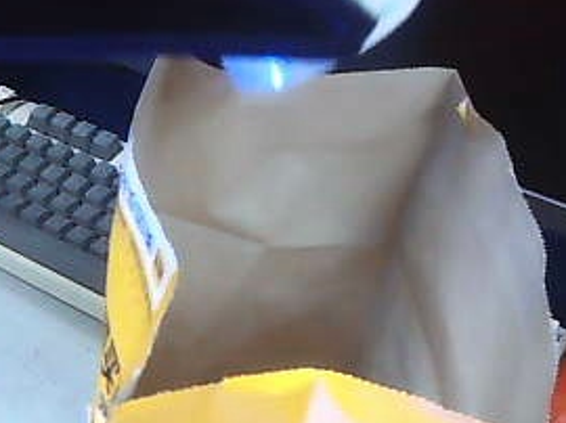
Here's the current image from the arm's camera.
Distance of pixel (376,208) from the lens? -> 13.4 inches
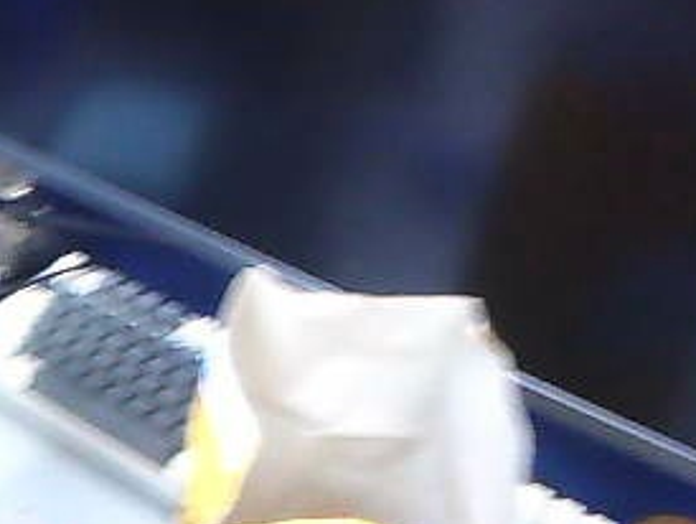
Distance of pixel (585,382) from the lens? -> 23.6 inches
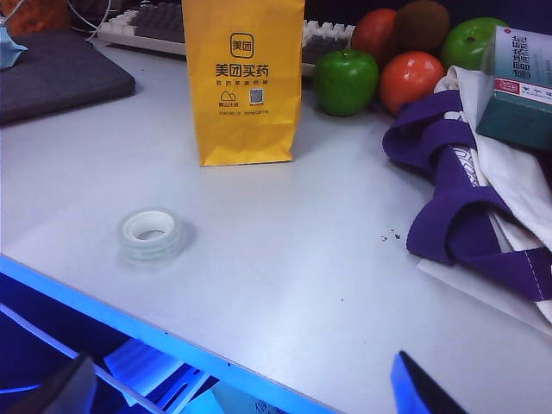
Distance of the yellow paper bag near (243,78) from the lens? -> 13.5 inches
